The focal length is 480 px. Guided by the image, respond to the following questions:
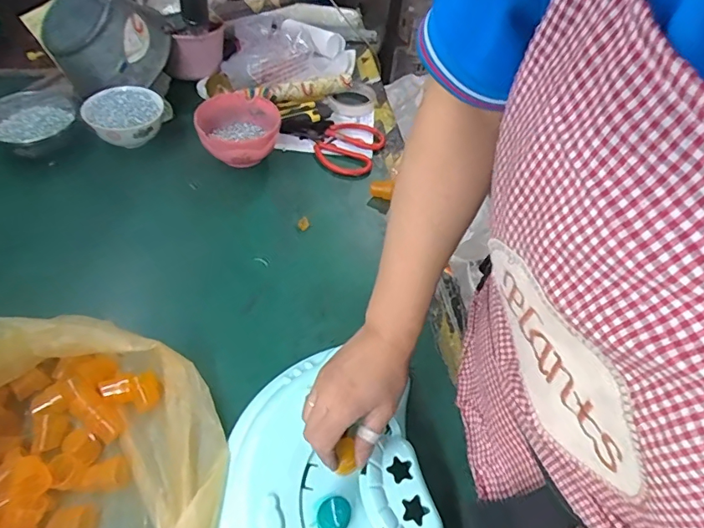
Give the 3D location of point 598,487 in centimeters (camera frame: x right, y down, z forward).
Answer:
(12.5, 11.3, 24.2)

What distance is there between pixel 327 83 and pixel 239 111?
176mm

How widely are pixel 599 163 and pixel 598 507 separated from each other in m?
0.19

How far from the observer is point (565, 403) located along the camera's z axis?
0.774ft

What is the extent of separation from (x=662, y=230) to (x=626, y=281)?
0.076ft

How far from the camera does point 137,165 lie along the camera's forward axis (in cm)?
69.2

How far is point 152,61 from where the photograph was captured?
0.74 metres

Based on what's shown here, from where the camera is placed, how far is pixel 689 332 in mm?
151

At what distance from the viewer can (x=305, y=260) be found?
640 millimetres

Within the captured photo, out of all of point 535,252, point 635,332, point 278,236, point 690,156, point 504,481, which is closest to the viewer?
point 690,156

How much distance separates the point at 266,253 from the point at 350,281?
117 millimetres

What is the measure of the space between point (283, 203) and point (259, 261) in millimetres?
110

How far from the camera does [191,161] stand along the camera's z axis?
72.6 cm

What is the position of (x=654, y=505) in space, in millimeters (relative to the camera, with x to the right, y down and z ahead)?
(118, 94, 186)

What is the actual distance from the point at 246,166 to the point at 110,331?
1.107 ft

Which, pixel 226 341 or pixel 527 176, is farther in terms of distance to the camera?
pixel 226 341

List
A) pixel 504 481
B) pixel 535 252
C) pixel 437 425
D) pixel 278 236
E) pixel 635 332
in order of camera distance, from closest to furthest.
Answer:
pixel 635 332 < pixel 535 252 < pixel 504 481 < pixel 437 425 < pixel 278 236

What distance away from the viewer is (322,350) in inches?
21.31

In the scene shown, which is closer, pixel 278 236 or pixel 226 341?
pixel 226 341

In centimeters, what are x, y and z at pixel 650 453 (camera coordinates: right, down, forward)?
(11.0, 6.9, 17.5)

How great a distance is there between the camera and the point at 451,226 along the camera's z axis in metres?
0.38

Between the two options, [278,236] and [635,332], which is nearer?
[635,332]

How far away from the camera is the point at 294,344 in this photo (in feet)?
1.83
